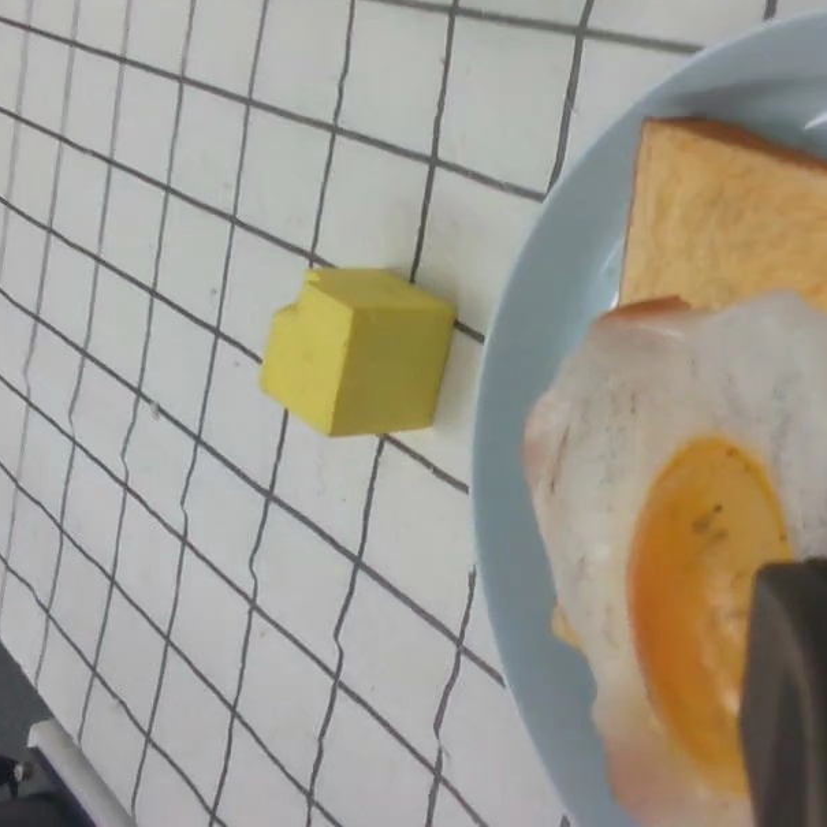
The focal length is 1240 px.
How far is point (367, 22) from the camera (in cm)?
35.6
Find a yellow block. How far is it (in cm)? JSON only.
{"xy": [365, 330], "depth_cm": 31.0}
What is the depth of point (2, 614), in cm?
58.0
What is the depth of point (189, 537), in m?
0.441
